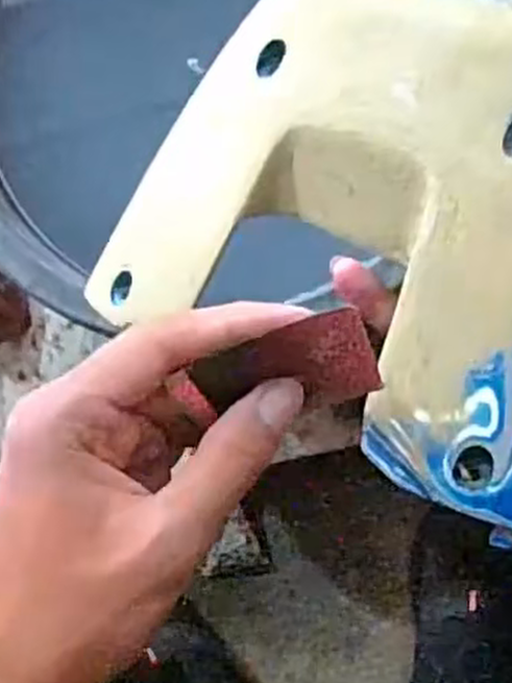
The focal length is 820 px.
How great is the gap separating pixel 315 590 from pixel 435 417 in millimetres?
456

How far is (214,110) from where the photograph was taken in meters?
0.336

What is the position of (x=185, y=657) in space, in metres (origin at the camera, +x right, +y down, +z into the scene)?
(-0.060, 0.273, 0.665)

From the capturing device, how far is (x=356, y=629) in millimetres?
679

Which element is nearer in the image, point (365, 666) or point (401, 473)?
point (401, 473)

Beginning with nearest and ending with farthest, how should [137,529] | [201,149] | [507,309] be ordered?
1. [137,529]
2. [507,309]
3. [201,149]

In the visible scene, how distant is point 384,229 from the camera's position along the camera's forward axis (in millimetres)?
298

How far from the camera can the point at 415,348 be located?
0.911ft

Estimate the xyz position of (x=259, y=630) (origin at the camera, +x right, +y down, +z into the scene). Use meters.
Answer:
(0.004, 0.253, 0.682)

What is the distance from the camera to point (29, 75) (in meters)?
0.499

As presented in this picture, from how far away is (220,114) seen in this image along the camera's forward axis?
0.333 metres

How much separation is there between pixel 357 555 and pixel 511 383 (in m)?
0.453

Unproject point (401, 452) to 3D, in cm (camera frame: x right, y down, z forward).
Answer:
(5.0, 3.9, 27.8)

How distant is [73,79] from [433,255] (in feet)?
1.017

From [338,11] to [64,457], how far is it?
0.179 metres

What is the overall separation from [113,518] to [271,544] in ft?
1.602

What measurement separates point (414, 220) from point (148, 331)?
0.105 meters

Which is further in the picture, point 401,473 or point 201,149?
point 201,149

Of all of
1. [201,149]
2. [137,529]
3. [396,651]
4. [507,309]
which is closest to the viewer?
[137,529]

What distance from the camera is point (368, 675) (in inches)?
26.43

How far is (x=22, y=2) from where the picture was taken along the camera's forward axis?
490 mm

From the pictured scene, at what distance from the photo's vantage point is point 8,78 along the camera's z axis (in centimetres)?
49.6
